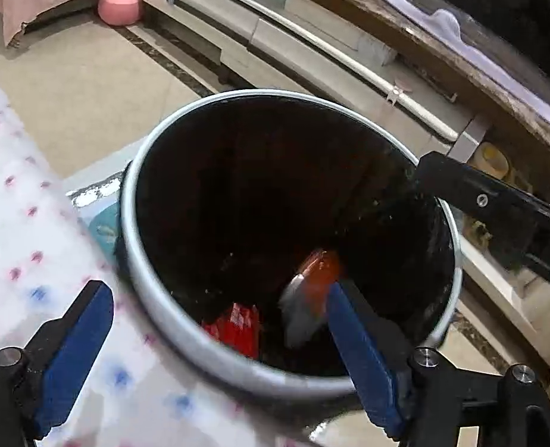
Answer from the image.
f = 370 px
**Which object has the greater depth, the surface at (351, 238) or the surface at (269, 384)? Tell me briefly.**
Farther: the surface at (351, 238)

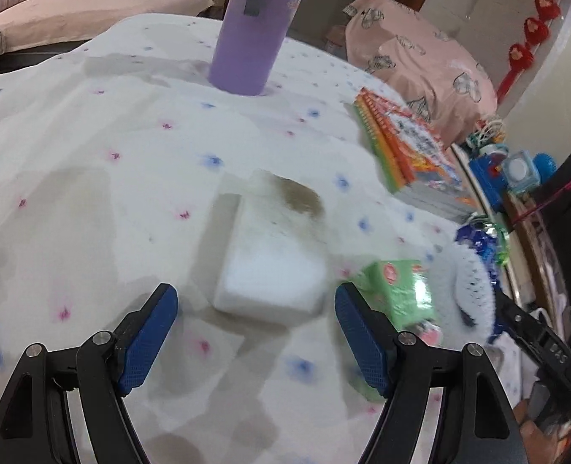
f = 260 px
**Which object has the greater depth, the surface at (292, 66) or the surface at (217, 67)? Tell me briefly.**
Farther: the surface at (292, 66)

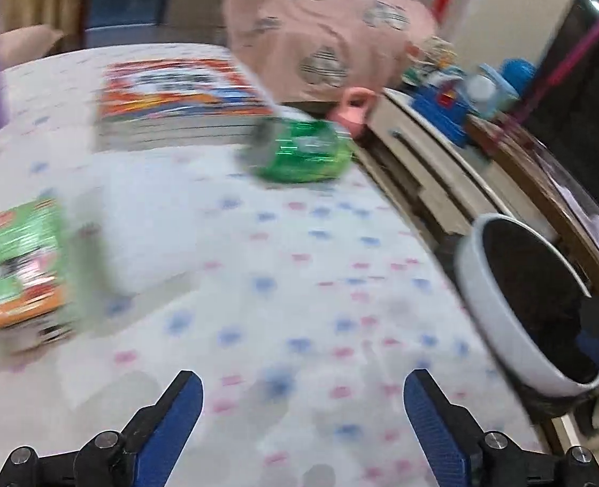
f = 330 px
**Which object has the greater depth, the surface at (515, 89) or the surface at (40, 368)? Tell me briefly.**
Farther: the surface at (515, 89)

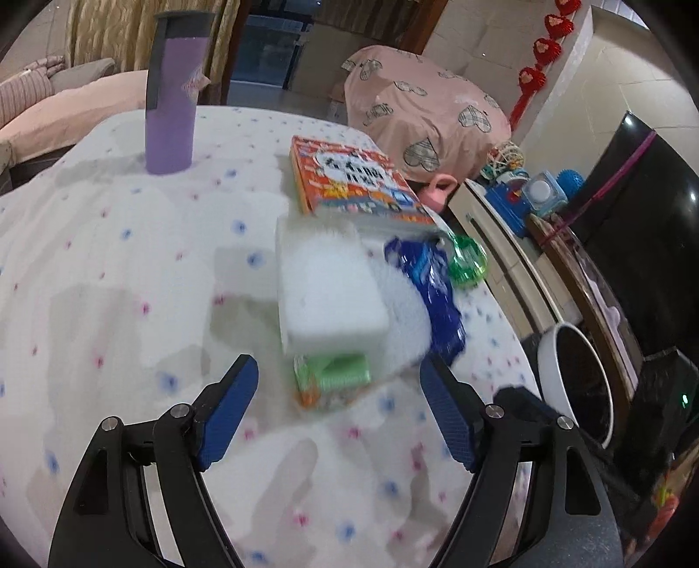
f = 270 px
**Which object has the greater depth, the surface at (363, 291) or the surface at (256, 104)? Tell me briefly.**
Farther: the surface at (256, 104)

